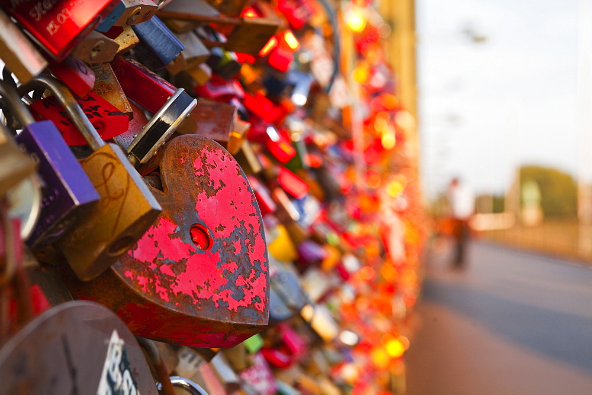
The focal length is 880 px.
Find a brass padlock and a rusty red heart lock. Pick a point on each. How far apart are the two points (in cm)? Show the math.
Brass padlock: pixel (113, 193), depth ≈ 29.9 cm
Rusty red heart lock: pixel (192, 255), depth ≈ 33.4 cm
Offset across the image ≈ 3.3 cm
Depth offset = 33.4 - 29.9 = 3.5 cm
Straight-line distance = √(offset across the image² + depth offset²) = √(3.3² + 3.5²) = 4.8 cm
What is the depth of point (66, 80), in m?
0.33
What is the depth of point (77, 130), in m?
0.34
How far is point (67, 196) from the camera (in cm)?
28.0
